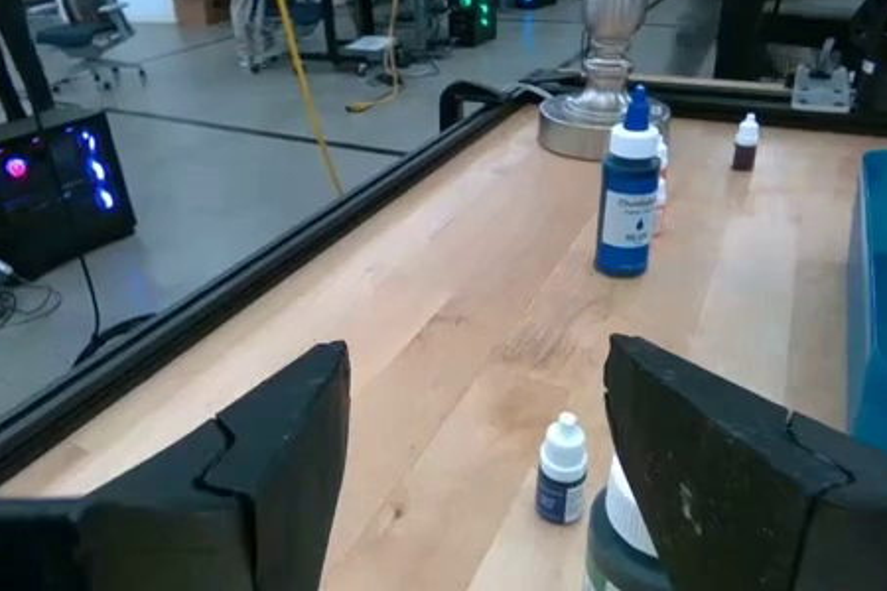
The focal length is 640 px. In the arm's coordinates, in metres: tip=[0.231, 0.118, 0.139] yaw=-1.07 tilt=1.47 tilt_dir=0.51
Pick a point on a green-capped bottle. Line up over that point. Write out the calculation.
Green-capped bottle: pixel (625, 550)
Spot straight below the gripper: below the image
Gap right in the image ≈ 0.038 m
Gap up in the image ≈ 0.018 m
Image right, in the arm's axes = (cos(yaw), sin(yaw)) = (cos(-1.07), sin(-1.07)) = (0.480, -0.877)
Image up, in the arm's axes = (-sin(yaw), cos(yaw)) = (0.877, 0.480)
Move = gap right × image right + gap up × image up = 0.038 × (0.480, -0.877) + 0.018 × (0.877, 0.480) = (0.034, -0.025) m
Goal = tip + move = (0.231, 0.118) + (0.034, -0.025) = (0.265, 0.093) m
Distance to move = √(0.034² + (-0.025)²) = 0.042 m
Already lined up (within 0.02 m)? 0.042 ≥ 0.02, so no
